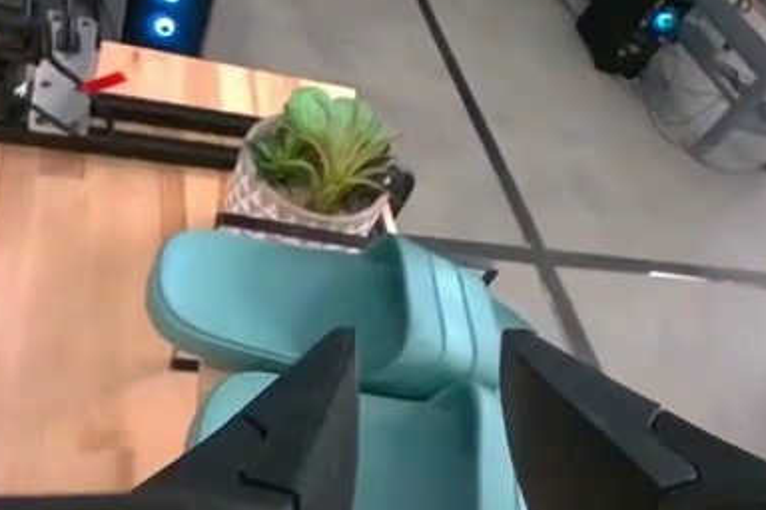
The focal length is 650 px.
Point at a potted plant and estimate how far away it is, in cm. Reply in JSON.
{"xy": [314, 164], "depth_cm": 52.0}
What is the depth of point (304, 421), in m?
0.071
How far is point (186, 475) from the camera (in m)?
0.061
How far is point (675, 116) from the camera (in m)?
3.260
